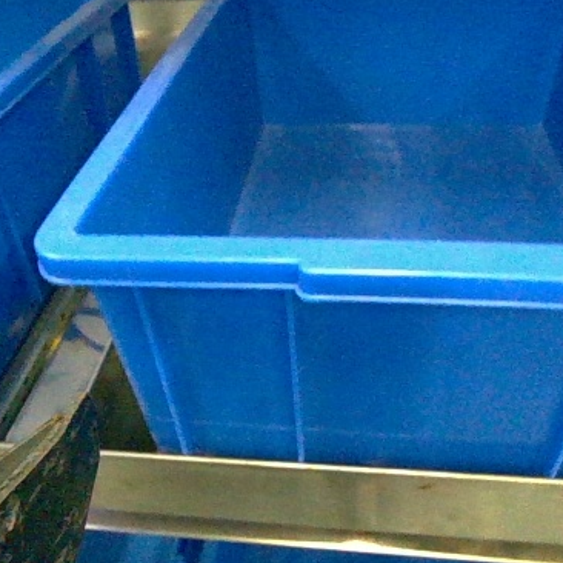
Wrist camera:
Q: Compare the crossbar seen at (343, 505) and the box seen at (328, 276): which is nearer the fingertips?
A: box
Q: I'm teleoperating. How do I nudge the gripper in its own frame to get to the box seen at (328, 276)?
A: 0.4 cm to the right, 4.3 cm down, 12.9 cm forward
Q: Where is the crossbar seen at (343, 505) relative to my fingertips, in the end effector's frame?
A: 1.8 cm to the right, 20.1 cm down, 15.5 cm forward
